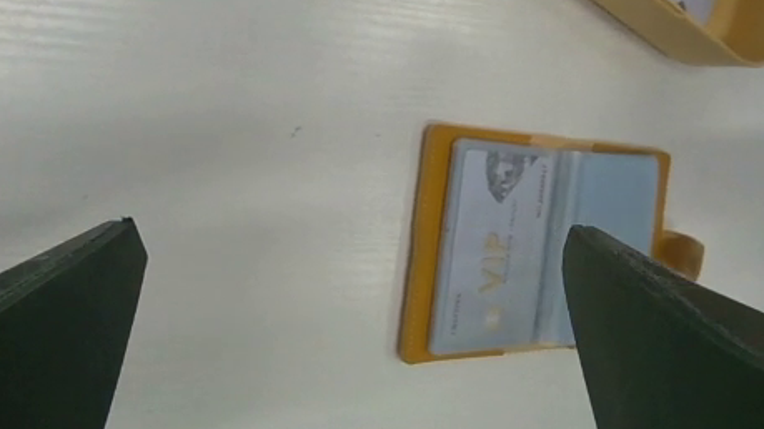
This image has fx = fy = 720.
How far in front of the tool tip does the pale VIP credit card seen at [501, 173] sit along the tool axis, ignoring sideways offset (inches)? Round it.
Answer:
About 5 in, forward only.
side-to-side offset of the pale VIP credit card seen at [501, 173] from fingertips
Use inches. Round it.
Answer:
Best guess: 2 in to the right.
